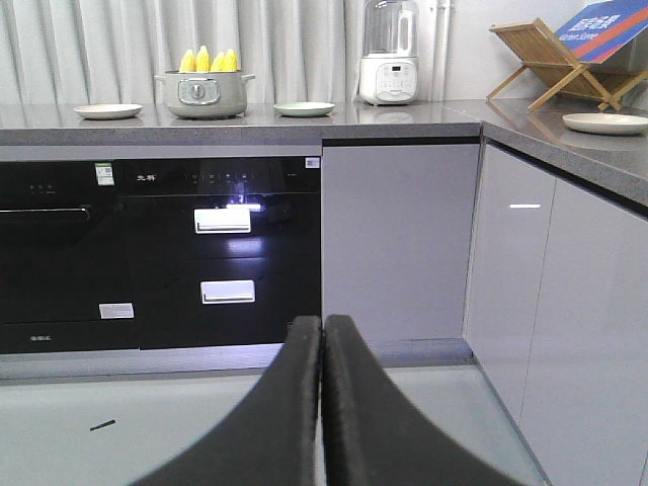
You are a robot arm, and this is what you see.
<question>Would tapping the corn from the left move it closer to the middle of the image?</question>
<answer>yes</answer>
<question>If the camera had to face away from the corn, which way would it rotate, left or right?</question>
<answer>right</answer>
